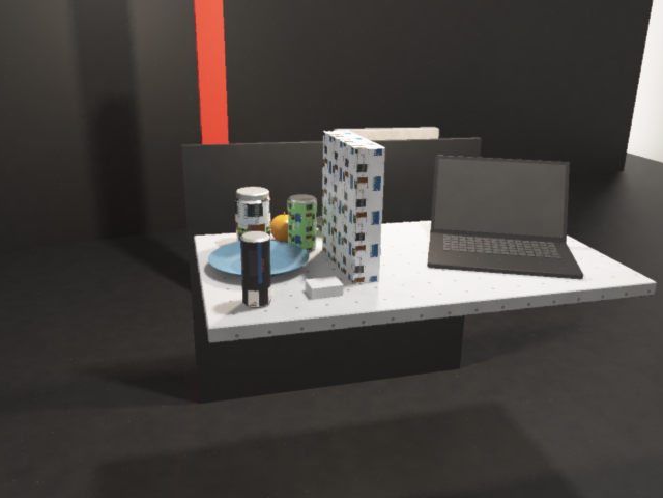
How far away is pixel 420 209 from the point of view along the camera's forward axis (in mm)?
2036

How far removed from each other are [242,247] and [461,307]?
430mm

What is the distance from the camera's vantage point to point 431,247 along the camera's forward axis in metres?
1.440

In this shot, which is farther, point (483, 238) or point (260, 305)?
point (483, 238)

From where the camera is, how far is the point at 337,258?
1344 mm

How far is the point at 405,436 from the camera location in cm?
191.2

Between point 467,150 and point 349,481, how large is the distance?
1.081m

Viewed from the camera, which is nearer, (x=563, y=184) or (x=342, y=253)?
(x=342, y=253)

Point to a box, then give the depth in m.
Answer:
(323, 287), 1.185 m

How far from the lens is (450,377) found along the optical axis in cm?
224.0

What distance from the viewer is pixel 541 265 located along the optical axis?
1341 mm

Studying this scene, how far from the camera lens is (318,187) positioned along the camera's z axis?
1925mm

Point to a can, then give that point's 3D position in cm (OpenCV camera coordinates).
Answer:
[256,269], at (-13.4, 3.6, 111.5)

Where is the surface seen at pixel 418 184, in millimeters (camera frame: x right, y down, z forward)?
(281, -210, 2005)

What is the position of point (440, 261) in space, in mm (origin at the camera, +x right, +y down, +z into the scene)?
(239, 28, 1351)

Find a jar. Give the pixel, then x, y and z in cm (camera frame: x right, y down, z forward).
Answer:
(252, 211), at (-18.0, -8.6, 141.8)

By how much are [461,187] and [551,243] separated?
25.9cm

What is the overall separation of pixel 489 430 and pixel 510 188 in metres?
0.832

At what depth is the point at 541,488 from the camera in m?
1.697

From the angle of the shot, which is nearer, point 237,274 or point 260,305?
point 260,305
